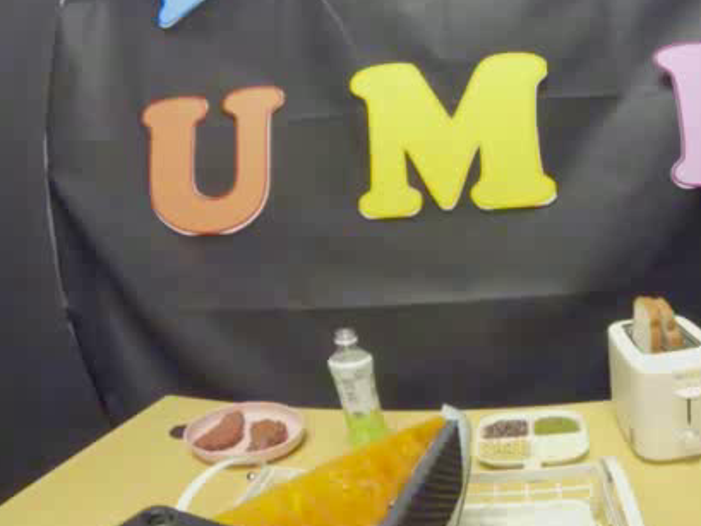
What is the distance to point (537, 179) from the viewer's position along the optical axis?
0.90m

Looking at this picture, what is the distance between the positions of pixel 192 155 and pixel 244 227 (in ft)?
0.64

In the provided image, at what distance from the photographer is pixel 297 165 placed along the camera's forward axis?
100.6cm

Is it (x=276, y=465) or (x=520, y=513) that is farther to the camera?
(x=276, y=465)

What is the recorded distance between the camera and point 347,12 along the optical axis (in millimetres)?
954

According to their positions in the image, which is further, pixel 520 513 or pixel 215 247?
pixel 215 247

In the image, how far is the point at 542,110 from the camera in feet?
2.90

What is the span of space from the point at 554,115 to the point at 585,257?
0.962 ft

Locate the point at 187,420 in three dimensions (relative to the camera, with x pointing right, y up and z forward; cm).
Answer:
(-33.2, -32.2, 95.2)

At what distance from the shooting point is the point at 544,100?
0.88 metres

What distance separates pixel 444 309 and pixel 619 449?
425 mm

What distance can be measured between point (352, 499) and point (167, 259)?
105.7cm

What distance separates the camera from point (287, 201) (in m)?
1.02

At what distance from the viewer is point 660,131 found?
0.82 meters

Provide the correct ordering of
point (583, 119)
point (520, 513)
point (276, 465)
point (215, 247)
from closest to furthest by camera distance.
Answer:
point (520, 513) → point (276, 465) → point (583, 119) → point (215, 247)

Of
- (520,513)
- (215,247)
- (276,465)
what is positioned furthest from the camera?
(215,247)

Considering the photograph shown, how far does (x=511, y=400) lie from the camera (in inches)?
37.61

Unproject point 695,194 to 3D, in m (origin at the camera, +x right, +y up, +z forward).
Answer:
(0.595, 0.135, 0.822)

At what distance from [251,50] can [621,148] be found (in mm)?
741

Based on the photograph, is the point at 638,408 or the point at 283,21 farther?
the point at 283,21

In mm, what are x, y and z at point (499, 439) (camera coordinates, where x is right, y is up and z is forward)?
(183, -280, 710)

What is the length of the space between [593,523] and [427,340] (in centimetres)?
54.3

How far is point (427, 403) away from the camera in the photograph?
39.28 inches
